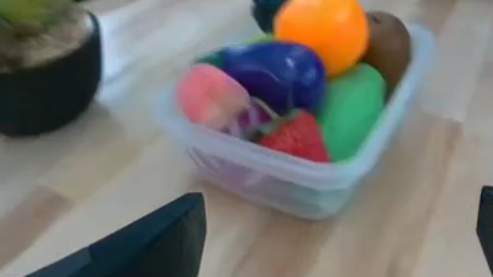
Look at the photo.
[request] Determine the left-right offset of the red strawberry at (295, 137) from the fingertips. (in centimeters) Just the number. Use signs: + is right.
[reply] -1.2
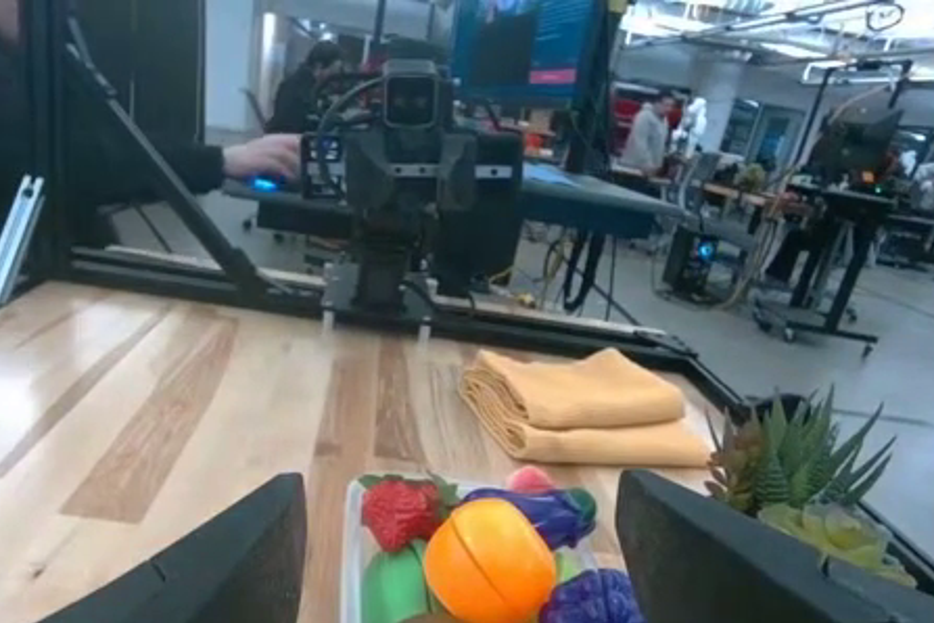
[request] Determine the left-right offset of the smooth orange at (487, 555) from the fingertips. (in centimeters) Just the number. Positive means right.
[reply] 2.4
